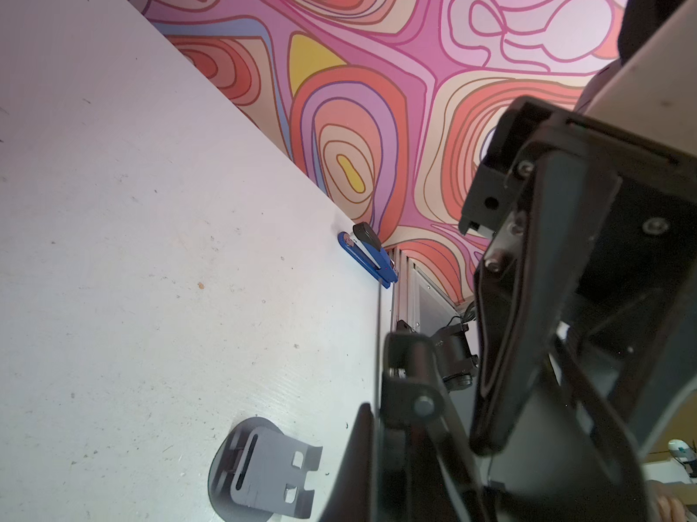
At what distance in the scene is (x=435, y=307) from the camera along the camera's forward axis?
0.751m

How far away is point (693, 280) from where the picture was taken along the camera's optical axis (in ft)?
0.231

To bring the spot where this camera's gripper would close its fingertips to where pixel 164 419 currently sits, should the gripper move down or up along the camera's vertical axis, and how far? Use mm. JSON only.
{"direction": "down", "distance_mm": 80}

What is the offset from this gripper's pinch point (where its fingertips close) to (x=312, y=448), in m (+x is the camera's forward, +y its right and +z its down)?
(0.254, -0.050, 0.156)

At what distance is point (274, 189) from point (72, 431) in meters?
0.361

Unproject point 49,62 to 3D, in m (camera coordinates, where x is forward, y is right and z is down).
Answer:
(0.338, -0.315, -0.198)

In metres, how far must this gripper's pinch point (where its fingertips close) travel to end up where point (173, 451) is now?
0.253

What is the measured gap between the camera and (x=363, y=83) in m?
0.517

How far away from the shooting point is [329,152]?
0.613m

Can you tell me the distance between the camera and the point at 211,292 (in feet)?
1.151

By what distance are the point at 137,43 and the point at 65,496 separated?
19.45 inches

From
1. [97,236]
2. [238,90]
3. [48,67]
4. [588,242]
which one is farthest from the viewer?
[238,90]

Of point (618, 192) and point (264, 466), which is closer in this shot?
point (618, 192)

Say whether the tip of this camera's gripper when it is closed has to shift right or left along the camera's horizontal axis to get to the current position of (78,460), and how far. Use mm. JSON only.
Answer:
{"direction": "left", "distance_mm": 200}

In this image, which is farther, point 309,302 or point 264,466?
point 309,302

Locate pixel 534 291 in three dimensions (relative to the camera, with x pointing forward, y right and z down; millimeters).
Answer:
(78, 53, 8)

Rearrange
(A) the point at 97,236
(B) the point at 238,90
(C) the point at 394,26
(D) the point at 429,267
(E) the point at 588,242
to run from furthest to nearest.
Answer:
(D) the point at 429,267, (B) the point at 238,90, (C) the point at 394,26, (A) the point at 97,236, (E) the point at 588,242

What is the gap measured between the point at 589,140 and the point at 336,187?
0.598 m

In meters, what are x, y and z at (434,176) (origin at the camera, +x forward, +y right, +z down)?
(0.601, 0.184, -0.167)

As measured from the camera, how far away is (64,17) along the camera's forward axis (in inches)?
14.66

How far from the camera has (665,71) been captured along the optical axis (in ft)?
0.233

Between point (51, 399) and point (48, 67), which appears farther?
point (48, 67)

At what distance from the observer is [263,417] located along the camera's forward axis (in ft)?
1.092

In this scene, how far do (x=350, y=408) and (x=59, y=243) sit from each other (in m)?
0.356

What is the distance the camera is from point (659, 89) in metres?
0.075

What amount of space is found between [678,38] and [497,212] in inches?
2.65

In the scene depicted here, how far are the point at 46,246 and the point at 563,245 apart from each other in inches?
14.40
